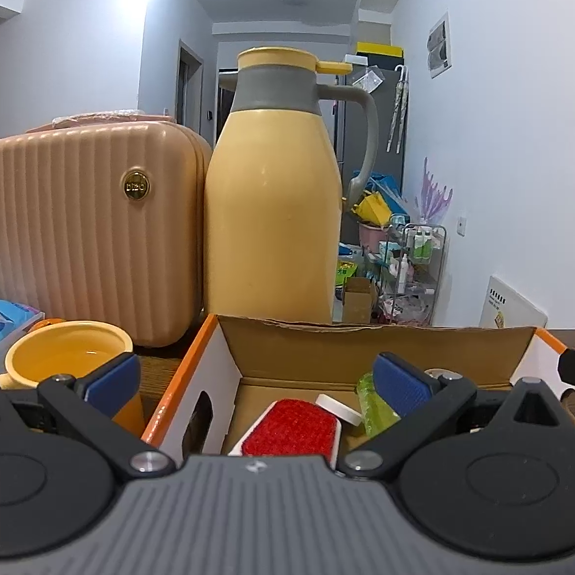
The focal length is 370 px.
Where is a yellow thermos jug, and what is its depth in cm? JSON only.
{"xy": [274, 202], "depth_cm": 31.7}
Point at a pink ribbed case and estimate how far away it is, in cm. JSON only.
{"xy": [59, 240], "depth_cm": 33.6}
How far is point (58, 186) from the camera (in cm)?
32.0
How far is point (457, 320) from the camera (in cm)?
156.5
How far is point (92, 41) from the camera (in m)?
2.217
